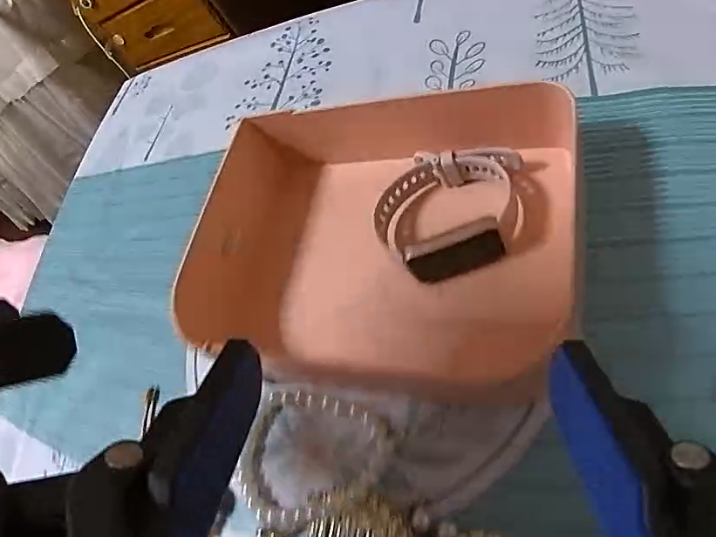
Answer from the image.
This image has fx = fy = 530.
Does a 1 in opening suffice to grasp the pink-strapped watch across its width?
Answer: no
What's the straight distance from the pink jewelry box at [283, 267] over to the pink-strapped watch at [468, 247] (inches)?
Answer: ~4.2 in
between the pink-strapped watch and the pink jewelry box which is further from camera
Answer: the pink jewelry box
